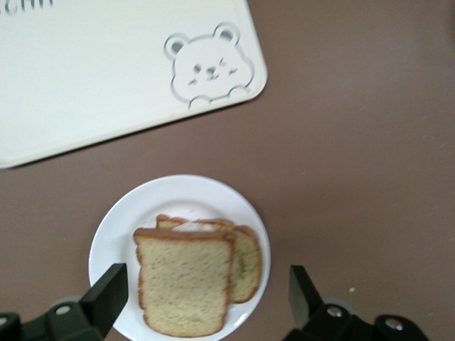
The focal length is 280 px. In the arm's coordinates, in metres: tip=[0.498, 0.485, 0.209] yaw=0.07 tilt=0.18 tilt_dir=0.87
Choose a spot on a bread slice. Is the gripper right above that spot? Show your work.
Bread slice: at (185, 266)
Going straight down, the gripper lands at: (201, 219)
Error right in the picture ≈ -0.019 m
Error up in the picture ≈ -0.046 m
Picture right, in the arm's axes = (cos(yaw), sin(yaw)) = (cos(0.07), sin(0.07)) = (0.998, 0.070)
Picture up, in the arm's axes = (-sin(yaw), cos(yaw)) = (-0.070, 0.998)
Move = error right * picture right + error up * picture up = -0.019 * (0.998, 0.070) + (-0.046) * (-0.070, 0.998) = (-0.016, -0.047) m
New position = tip + move = (0.498, 0.485) + (-0.016, -0.047) = (0.482, 0.438) m
Length of the move = sqrt((-0.016)^2 + (-0.047)^2) = 0.050 m
Lined up (within 0.02 m)? 0.050 >= 0.02, so no
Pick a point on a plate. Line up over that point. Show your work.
Plate: at (190, 197)
Going straight down, the gripper lands at: (201, 219)
Error right in the picture ≈ -0.014 m
Error up in the picture ≈ 0.029 m
Picture right, in the arm's axes = (cos(yaw), sin(yaw)) = (cos(0.07), sin(0.07)) = (0.998, 0.070)
Picture up, in the arm's axes = (-sin(yaw), cos(yaw)) = (-0.070, 0.998)
Move = error right * picture right + error up * picture up = -0.014 * (0.998, 0.070) + 0.029 * (-0.070, 0.998) = (-0.016, 0.028) m
New position = tip + move = (0.498, 0.485) + (-0.016, 0.028) = (0.482, 0.513) m
Length of the move = sqrt((-0.016)^2 + 0.028^2) = 0.032 m
Lined up already (within 0.02 m)? 0.032 >= 0.02, so no
